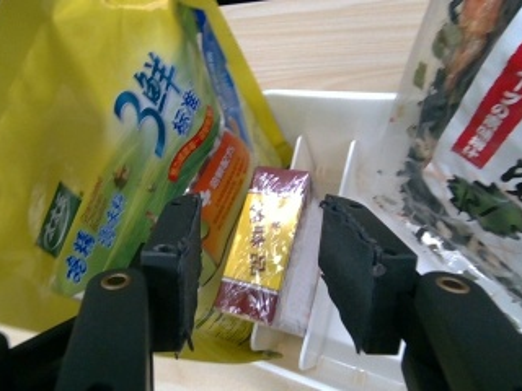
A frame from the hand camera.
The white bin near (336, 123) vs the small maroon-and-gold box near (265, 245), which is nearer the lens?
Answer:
The small maroon-and-gold box
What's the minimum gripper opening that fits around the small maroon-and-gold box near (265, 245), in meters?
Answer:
Around 0.022 m
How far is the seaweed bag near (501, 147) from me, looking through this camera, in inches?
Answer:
Around 4.8 in
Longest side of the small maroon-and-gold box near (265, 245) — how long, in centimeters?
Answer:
Around 5.7 cm
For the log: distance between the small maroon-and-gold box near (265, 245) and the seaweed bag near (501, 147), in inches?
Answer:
Around 3.5 in
